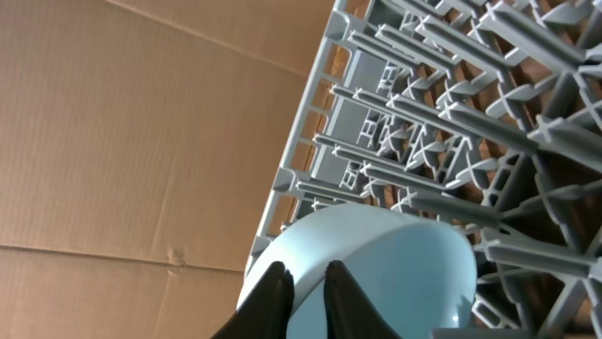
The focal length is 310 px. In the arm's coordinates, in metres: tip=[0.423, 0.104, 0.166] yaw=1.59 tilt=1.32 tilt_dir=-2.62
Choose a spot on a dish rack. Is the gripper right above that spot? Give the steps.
Dish rack: pixel (458, 141)
Going straight down, the gripper lands at: (574, 313)
Offset right in the image ≈ -0.035 m
Offset up in the image ≈ 0.141 m
Image right, in the arm's axes = (cos(yaw), sin(yaw)) = (cos(1.59), sin(1.59)) = (-0.019, 1.000)
Image up, in the arm's axes = (-sin(yaw), cos(yaw)) = (-1.000, -0.019)
Move = offset right × image right + offset up × image up = -0.035 × (-0.019, 1.000) + 0.141 × (-1.000, -0.019) = (-0.140, -0.038) m
Target = tip + move = (0.423, 0.104) + (-0.140, -0.038) = (0.283, 0.066) m
Length of the move = √((-0.140)² + (-0.038)²) = 0.145 m
Lined up (within 0.02 m)? 0.145 ≥ 0.02, so no
